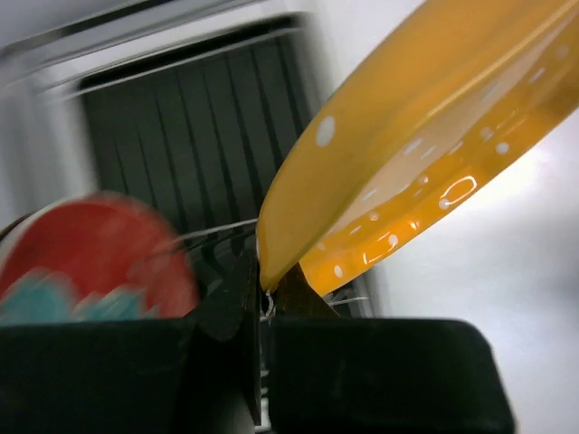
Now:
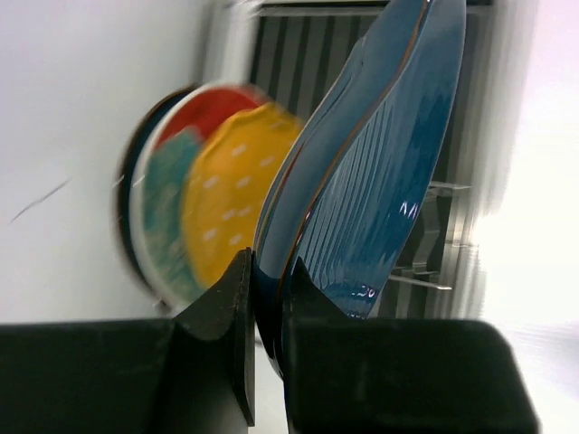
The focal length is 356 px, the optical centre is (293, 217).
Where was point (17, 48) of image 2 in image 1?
out of view
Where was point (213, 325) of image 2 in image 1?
on the gripper
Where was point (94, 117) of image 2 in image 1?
out of view
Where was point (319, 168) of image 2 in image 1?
moved
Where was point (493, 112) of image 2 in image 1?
hidden
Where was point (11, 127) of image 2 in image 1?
out of view
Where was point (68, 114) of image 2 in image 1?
out of view
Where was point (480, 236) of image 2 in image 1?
hidden
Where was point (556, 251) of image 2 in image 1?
[453, 222]
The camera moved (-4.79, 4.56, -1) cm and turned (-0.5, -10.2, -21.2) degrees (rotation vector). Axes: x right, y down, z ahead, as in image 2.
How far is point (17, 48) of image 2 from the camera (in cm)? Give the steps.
Same point in image 1: out of view, so can't triangulate
Depth by eye ≈ 35.4 cm
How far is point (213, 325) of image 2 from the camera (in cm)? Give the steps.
Same point in image 1: it moves with the camera, so can't triangulate
Depth by eye ≈ 7.5 cm
